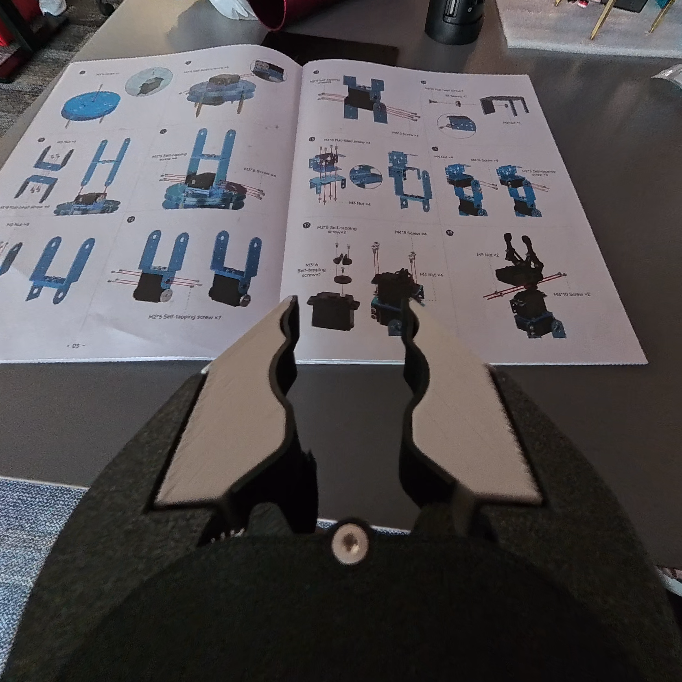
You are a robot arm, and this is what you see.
Prompt: What's the z-distance of the open booklet at pixel x=294, y=203 from the camera?
Response: about 22.3cm

Prompt: Is pixel x=277, y=237 farther from the camera than pixel x=493, y=528?
Response: yes

Prompt: Is pixel x=309, y=309 nearer to the camera than pixel x=203, y=12, or the other way round?
Response: pixel x=309, y=309

